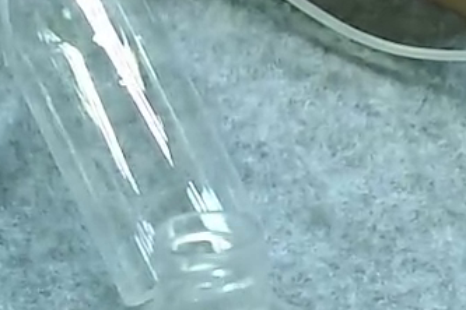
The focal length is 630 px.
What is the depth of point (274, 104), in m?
0.195
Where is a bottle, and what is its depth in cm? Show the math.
Pixel: (128, 129)
Edge pixels: (31, 112), (168, 44)
Size in pixels = √((168 − 31)² + (112 − 44)²) = 153 px
Real size ≈ 4.0 cm
Depth = focal length × real size / size in pixels = 630 × 4.0 / 153 = 16.5 cm
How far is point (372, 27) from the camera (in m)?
0.201
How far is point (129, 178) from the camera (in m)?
0.153
